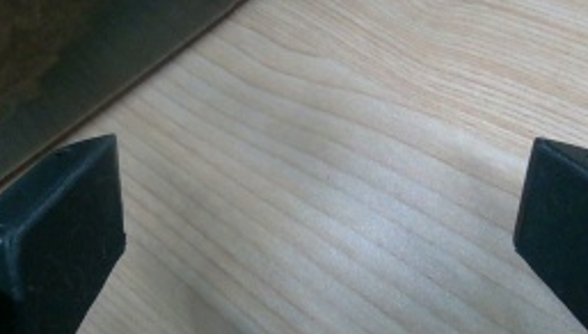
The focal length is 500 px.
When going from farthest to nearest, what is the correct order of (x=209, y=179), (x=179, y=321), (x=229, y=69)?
(x=229, y=69) → (x=209, y=179) → (x=179, y=321)

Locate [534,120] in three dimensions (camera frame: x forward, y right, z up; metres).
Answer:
(0.140, 0.066, 0.013)

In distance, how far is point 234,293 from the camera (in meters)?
0.119

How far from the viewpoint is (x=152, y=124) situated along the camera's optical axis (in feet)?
0.485

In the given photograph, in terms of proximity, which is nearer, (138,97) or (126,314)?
(126,314)

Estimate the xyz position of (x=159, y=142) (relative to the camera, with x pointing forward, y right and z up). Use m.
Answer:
(0.144, -0.040, 0.007)

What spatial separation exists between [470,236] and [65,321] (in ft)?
0.299

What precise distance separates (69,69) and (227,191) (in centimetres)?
5.5

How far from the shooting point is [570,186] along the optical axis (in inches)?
3.30

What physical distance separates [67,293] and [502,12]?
0.153m

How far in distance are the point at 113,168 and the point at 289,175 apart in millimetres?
56

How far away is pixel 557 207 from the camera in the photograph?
0.286ft

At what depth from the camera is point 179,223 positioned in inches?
5.11

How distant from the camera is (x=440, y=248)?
122 millimetres

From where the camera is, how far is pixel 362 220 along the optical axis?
0.127 m

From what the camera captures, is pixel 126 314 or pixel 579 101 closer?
pixel 126 314

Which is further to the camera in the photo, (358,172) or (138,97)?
(138,97)

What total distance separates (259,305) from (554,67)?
110 millimetres

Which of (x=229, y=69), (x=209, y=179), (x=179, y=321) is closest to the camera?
(x=179, y=321)

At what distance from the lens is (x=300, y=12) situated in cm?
17.0

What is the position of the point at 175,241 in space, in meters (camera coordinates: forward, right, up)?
(0.127, -0.030, -0.019)

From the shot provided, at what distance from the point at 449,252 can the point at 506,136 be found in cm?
3.9

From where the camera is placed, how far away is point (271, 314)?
11.6 centimetres
